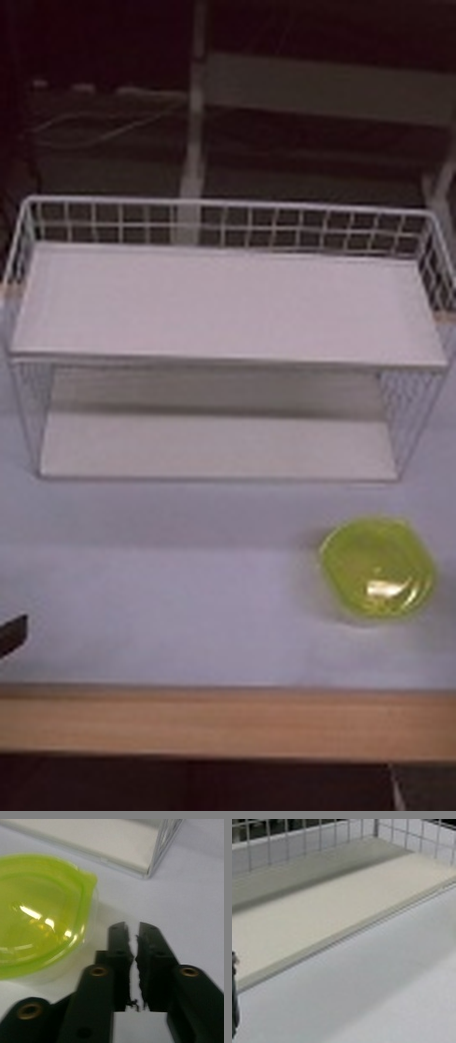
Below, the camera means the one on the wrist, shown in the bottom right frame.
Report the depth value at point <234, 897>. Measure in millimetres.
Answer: Approximately 416 mm.
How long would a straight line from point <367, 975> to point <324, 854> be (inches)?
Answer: 9.2 in
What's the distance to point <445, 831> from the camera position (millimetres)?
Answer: 679 mm, roughly.
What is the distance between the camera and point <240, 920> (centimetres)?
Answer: Looks like 38.0 cm.
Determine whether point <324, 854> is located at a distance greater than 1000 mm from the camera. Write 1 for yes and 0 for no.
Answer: 0
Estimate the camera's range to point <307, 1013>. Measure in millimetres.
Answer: The depth is 298 mm.
